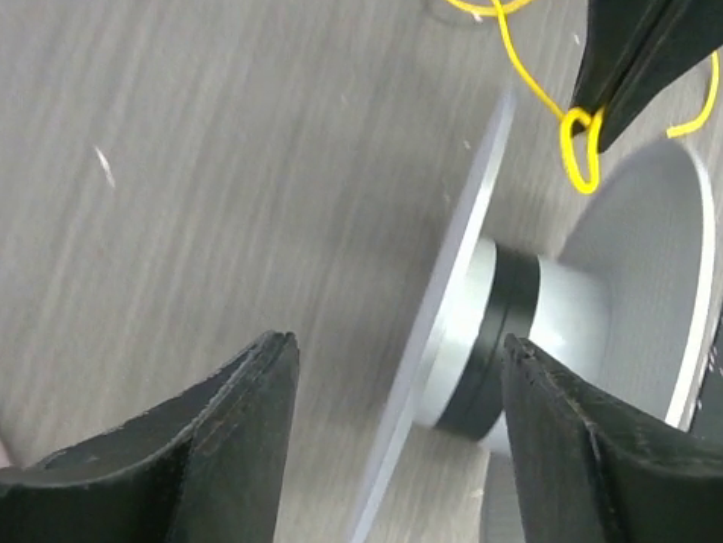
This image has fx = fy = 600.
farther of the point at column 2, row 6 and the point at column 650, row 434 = the point at column 2, row 6
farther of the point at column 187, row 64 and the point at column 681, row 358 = the point at column 187, row 64
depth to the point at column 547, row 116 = 35.0 cm
